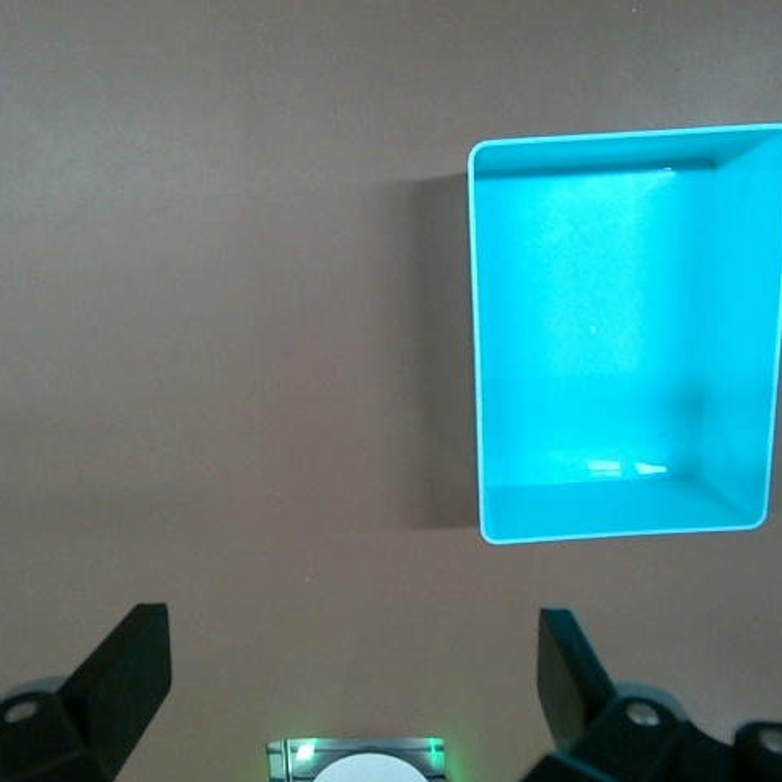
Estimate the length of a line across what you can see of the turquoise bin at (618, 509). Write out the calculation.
Physical span: about 25.1 cm
Opposite edges: (474, 339), (781, 329)
Span in the image = sqrt((781 - 474)^2 + (339 - 329)^2) = 307 px
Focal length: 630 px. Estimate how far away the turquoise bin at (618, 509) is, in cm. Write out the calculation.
Depth = focal length * physical span / span in the image = 630 * 25.1 / 307 = 51.5 cm
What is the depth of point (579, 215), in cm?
56.8
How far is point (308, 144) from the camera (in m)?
0.553
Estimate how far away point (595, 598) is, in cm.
65.3
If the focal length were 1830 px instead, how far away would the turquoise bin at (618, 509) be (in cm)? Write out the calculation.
Depth = focal length * physical span / span in the image = 1830 * 25.1 / 307 = 149.6 cm
